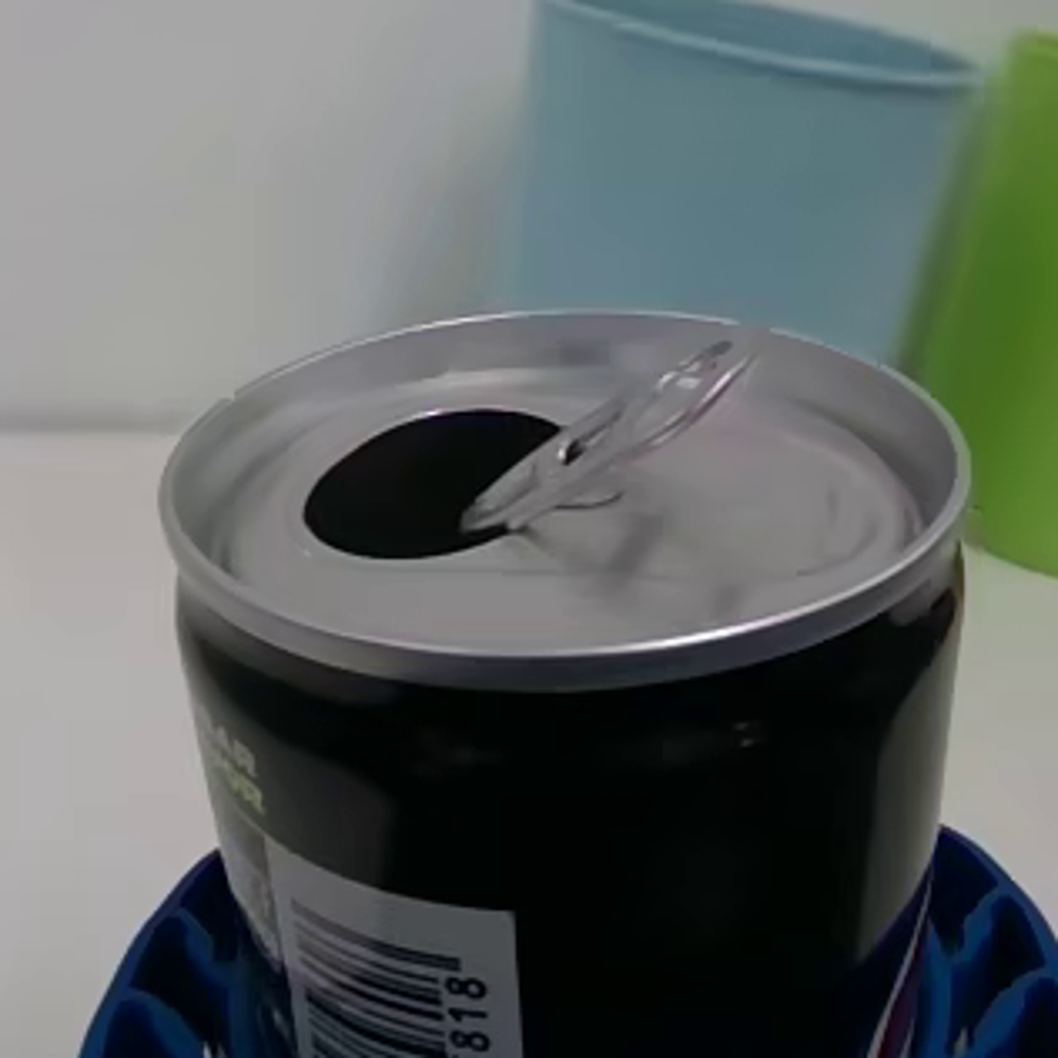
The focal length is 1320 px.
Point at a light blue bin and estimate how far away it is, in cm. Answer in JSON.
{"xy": [644, 142], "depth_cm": 41.1}
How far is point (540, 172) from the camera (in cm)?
44.5
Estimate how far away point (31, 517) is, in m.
0.516
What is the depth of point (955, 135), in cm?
44.7
